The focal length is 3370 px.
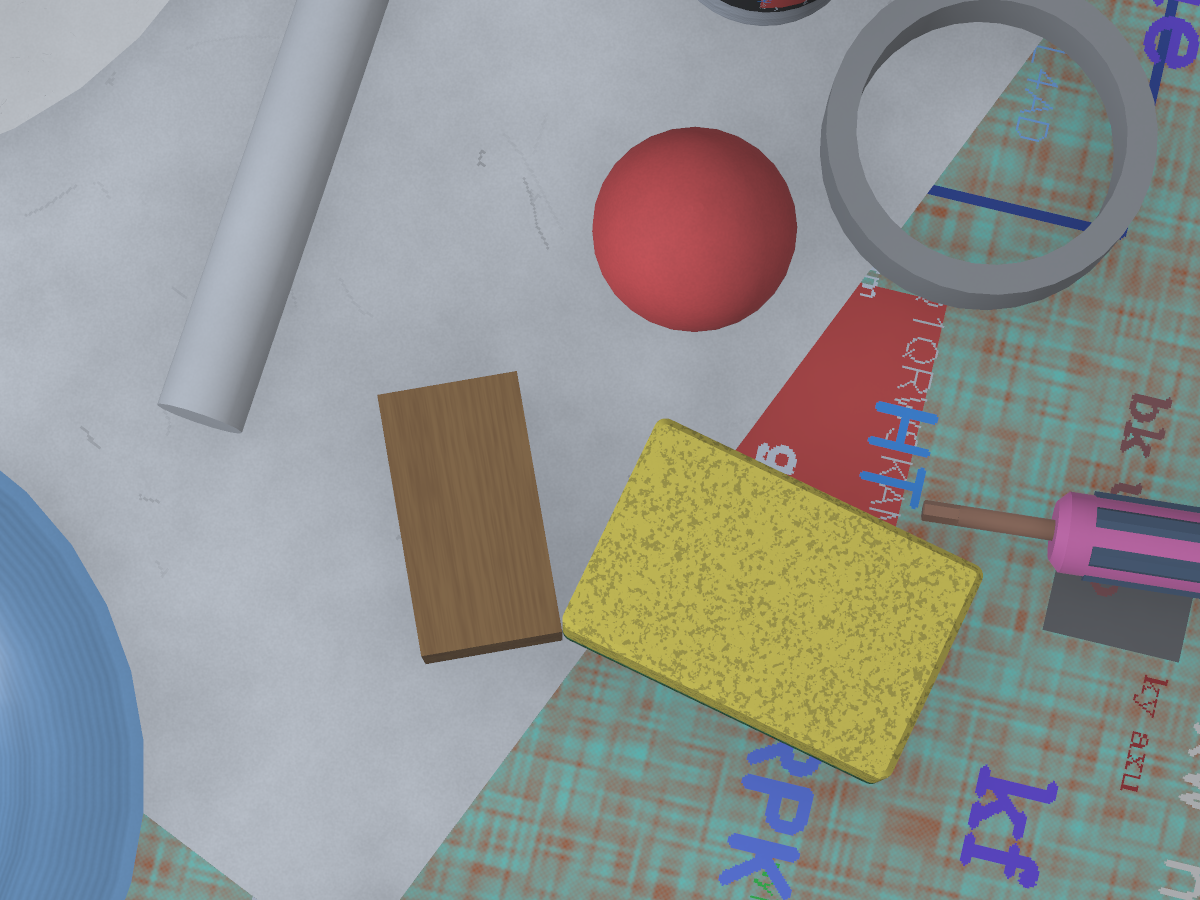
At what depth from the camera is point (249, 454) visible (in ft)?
3.123

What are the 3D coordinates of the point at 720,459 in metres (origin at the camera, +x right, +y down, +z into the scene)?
(0.033, 0.003, 0.916)

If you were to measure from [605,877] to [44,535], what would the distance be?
0.182 m

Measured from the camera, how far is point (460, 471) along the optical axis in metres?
0.923

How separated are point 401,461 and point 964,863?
0.632 ft

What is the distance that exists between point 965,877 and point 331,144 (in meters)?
0.271

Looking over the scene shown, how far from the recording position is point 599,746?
0.942 metres

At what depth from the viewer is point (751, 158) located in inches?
36.14

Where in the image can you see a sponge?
(771, 602)

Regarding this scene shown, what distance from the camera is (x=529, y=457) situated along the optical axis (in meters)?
0.923

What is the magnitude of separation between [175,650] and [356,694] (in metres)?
0.052

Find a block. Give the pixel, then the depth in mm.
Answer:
(470, 517), 921 mm

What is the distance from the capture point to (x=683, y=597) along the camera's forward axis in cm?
91.1

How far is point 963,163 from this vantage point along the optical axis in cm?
96.6

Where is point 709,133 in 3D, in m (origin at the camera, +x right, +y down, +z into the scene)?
(0.030, -0.087, 0.921)

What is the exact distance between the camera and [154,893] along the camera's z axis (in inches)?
36.82

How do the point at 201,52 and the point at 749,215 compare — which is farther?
the point at 201,52

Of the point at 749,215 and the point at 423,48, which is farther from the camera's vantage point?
the point at 423,48
